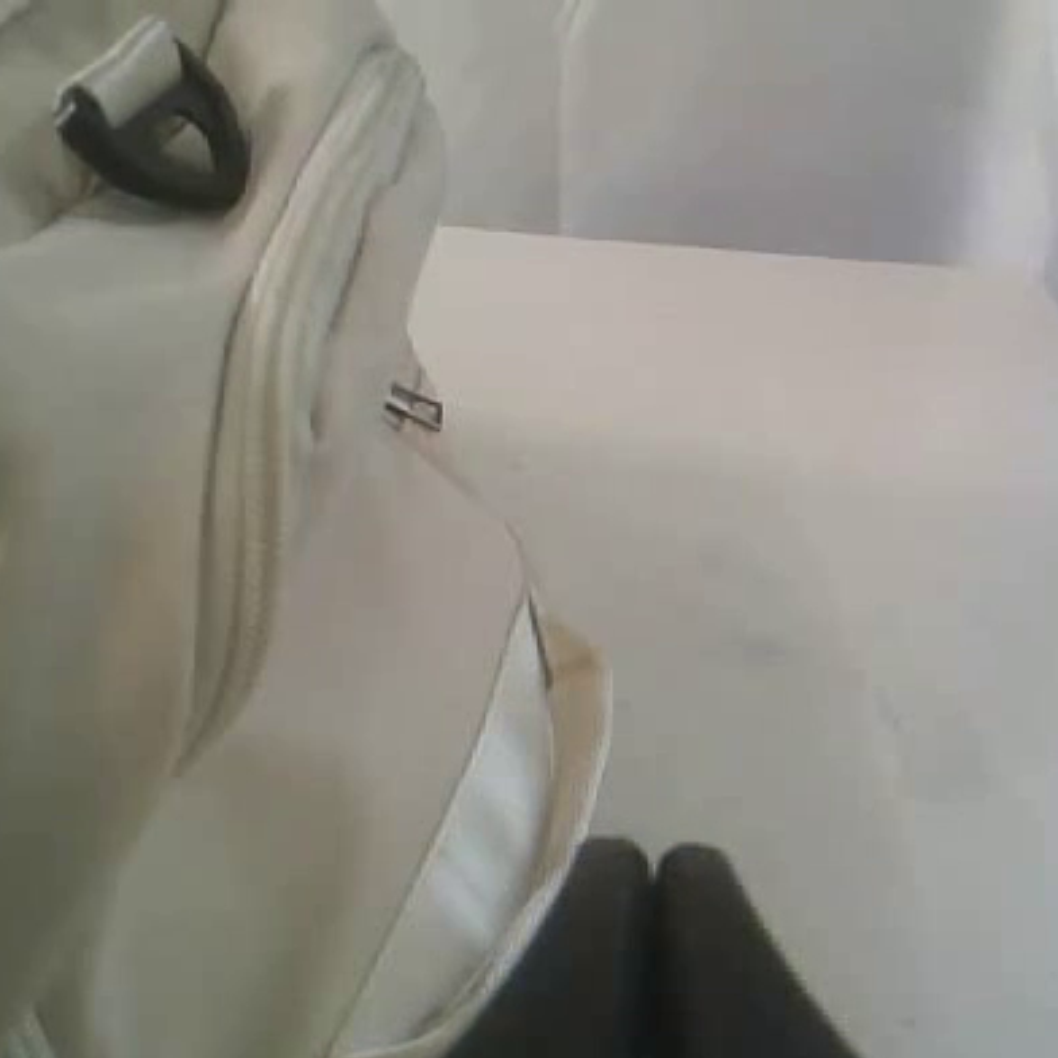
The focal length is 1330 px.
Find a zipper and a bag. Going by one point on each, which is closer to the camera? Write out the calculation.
Zipper: at (306, 271), depth ≈ 20.8 cm
Bag: at (203, 735), depth ≈ 18.0 cm
Depths: 18.0 < 20.8
Answer: bag
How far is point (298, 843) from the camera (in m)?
0.280
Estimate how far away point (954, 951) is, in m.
0.335
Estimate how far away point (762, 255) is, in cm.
73.5
